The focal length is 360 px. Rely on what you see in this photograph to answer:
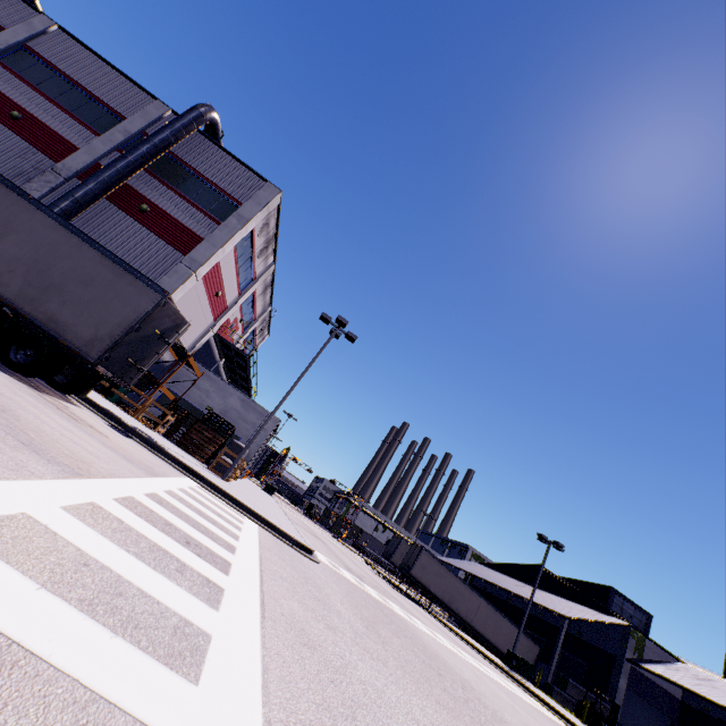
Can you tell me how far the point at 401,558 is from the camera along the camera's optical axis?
39.5m

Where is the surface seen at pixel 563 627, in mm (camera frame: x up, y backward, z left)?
(-20990, -28766, -15866)

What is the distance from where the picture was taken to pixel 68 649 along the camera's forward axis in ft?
6.43

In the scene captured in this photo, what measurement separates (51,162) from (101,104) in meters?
4.79

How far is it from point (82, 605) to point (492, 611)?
141 ft

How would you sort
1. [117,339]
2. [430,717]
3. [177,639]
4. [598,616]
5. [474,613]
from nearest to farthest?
[177,639], [430,717], [117,339], [598,616], [474,613]

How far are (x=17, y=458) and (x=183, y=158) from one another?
22.6 meters

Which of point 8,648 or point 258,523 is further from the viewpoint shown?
point 258,523

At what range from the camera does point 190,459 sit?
50.7ft

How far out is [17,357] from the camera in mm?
9492

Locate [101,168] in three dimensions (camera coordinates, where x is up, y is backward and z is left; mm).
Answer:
(9546, -17812, 12831)

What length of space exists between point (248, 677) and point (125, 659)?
113 cm

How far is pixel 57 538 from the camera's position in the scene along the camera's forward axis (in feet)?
9.75

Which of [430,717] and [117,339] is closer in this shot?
[430,717]

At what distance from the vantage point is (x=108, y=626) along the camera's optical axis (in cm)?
235

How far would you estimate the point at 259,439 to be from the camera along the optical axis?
25.2 m

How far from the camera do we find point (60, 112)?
1997 centimetres

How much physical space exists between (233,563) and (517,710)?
36.8 feet

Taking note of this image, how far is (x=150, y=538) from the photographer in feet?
14.4

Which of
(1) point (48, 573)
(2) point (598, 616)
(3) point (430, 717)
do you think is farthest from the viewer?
(2) point (598, 616)

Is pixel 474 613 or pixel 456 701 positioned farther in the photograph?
pixel 474 613

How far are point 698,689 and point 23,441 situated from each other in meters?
40.6

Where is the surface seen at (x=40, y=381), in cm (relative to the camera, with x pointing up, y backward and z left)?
(-55, -1073, 954)
